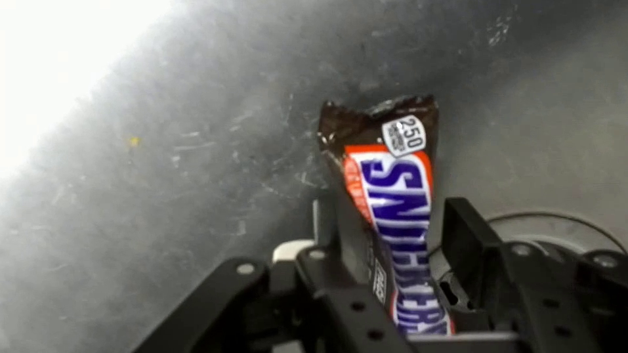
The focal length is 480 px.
Tell me the distance between the spot at pixel 453,201 and the spot at pixel 272,4. In m, please.
Answer: 0.085 metres
The spot at pixel 176,96 — depth (m)?
Answer: 0.158 metres
The spot at pixel 332,268 or the spot at pixel 272,4: which one is farther away from the camera?
Answer: The spot at pixel 272,4
Work out how far the spot at pixel 539,197 is from the camera's viewpoint. In m, please.
Answer: 0.181 metres
Depth to the spot at pixel 384,194, please. In m, please.
Answer: 0.146 metres
